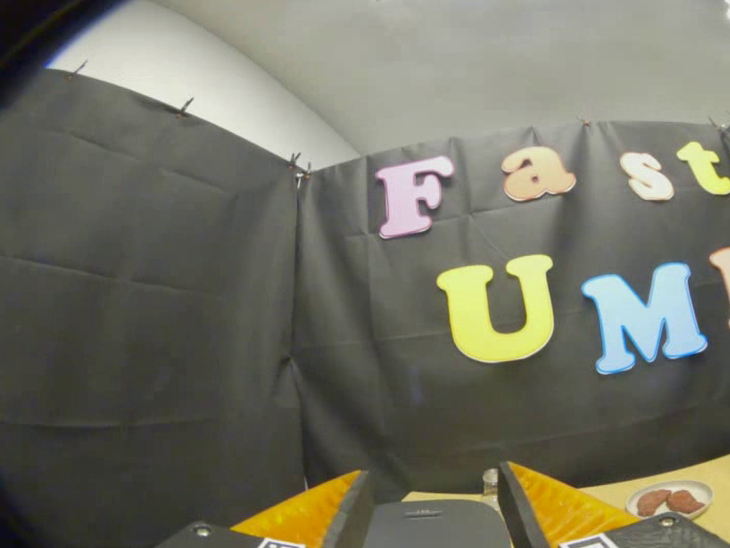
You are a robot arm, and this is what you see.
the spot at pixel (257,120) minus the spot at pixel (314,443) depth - 980 mm
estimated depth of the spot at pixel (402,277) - 1079 mm
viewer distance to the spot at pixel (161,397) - 696 mm
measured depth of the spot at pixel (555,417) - 722 mm
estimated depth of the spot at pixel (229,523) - 634 mm
